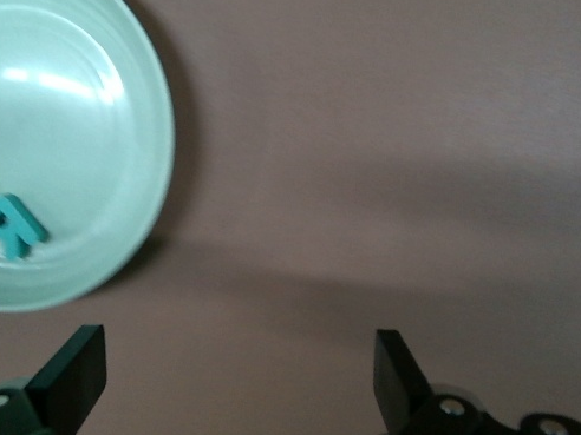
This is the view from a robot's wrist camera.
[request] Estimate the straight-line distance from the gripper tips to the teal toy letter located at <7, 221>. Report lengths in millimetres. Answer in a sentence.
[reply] From the end effector fingertips to the teal toy letter located at <7, 221> it is 183 millimetres.
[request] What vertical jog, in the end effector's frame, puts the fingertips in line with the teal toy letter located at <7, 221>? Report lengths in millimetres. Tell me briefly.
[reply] It's 28 millimetres up in the gripper's frame.
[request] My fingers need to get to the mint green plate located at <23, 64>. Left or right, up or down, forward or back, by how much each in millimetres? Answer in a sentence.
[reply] The move that takes the tool tip to the mint green plate located at <23, 64>, in its own frame, is 130 millimetres left, 119 millimetres up and 105 millimetres forward.
